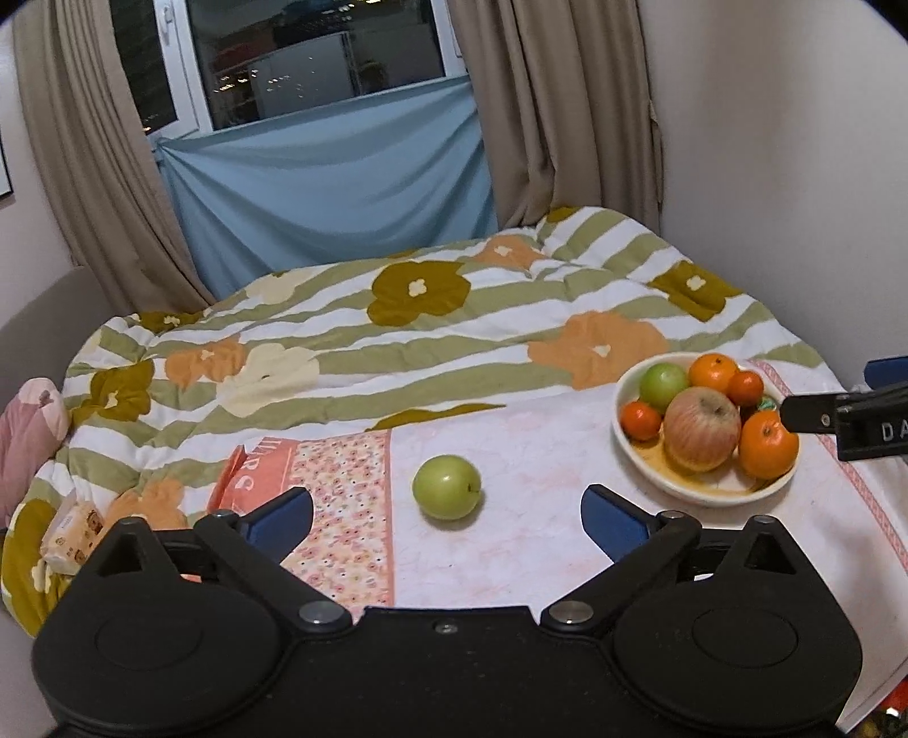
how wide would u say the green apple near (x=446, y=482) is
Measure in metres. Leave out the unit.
0.056

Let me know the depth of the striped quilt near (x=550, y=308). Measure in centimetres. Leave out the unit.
89.8

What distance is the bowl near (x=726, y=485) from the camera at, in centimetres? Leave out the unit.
31.4

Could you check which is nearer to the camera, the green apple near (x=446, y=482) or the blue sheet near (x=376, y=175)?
green apple

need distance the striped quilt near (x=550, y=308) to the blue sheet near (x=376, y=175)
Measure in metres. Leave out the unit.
0.900

